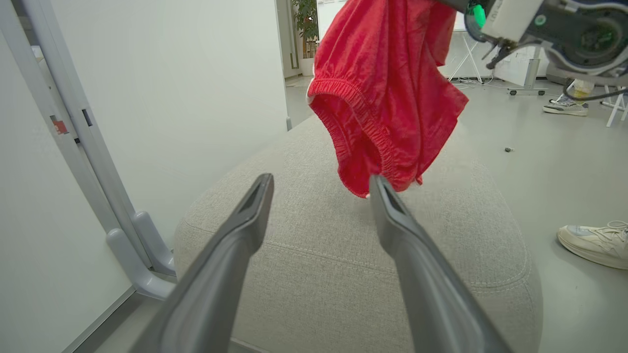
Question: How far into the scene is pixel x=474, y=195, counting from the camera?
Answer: About 35.3 cm.

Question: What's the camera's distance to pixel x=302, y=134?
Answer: About 63.2 cm.

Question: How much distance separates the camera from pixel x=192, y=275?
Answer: About 6.0 cm.

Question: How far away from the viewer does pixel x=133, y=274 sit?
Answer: About 57.4 cm.

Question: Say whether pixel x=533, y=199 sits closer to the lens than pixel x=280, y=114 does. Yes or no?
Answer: Yes.

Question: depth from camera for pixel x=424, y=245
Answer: About 7.0 cm.

